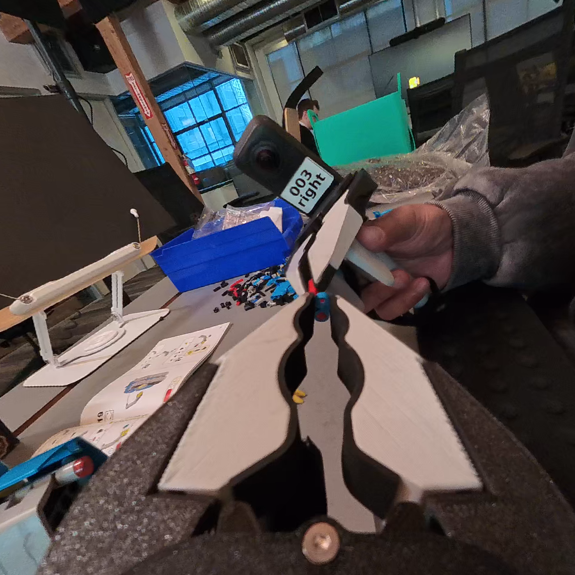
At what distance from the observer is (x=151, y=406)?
0.364 metres

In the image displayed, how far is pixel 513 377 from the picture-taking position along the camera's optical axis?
0.199 m

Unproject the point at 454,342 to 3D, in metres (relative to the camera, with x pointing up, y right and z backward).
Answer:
(-0.047, 0.139, -0.254)

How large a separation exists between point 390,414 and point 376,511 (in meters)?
0.022

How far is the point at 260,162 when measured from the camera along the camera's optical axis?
282 millimetres

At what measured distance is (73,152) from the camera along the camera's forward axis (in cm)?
65.9

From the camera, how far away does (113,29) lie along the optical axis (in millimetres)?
4221

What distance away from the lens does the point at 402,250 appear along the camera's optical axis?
25.6 cm

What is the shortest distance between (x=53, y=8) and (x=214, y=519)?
3.773ft

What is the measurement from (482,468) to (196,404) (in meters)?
0.066

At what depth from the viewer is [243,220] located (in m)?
0.772

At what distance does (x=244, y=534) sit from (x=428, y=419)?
0.151 ft

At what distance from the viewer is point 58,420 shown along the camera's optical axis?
1.431ft

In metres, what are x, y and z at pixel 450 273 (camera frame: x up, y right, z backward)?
(0.010, 0.142, -0.273)

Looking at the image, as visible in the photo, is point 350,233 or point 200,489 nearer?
point 200,489

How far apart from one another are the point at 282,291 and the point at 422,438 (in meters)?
0.475

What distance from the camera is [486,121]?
94.1 cm

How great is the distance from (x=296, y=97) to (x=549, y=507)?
1944 mm

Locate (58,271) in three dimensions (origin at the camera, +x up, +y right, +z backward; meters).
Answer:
(0.015, -0.327, -0.532)
